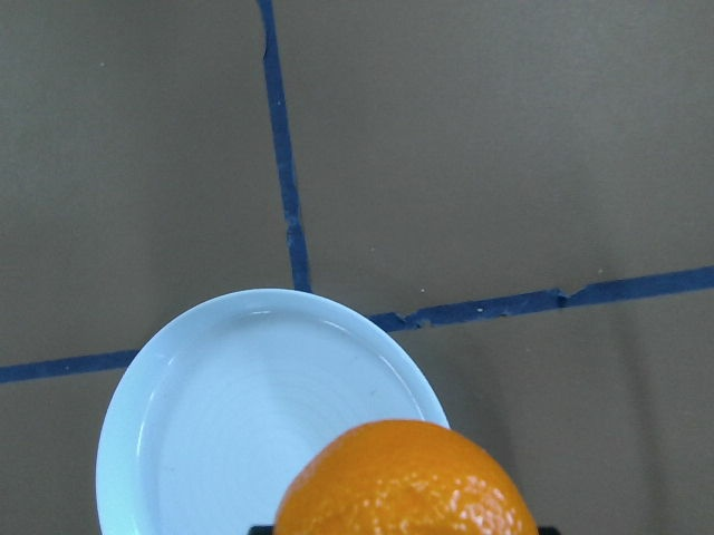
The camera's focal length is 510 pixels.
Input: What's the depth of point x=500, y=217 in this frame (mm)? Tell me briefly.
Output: 271 millimeters from the camera.
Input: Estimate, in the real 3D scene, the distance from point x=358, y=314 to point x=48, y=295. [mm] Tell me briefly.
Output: Roughly 219 millimeters in a straight line.
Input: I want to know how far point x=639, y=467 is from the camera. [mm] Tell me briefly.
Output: Around 244 millimeters.
